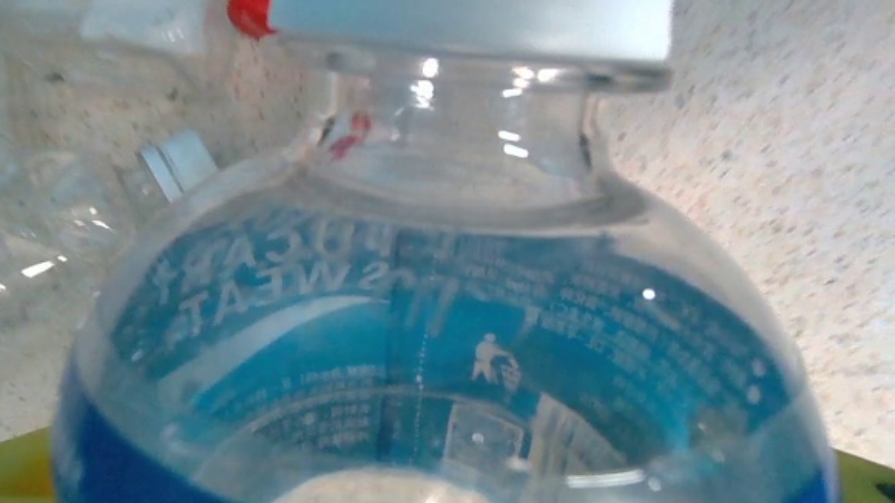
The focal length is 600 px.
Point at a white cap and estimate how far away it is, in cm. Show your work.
Position in the image: (179, 164)
Edges: (154, 177), (204, 146)
Size in pixels = sqrt((204 - 154)^2 + (177 - 146)^2) = 59 px
Real size: about 2.1 cm
Depth = focal length * real size / size in pixels = 600 * 2.1 / 59 = 21.4 cm
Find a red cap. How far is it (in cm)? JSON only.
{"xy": [249, 6], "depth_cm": 23.1}
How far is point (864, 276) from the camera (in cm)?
25.5
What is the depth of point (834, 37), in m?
0.287
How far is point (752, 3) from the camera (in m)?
0.290
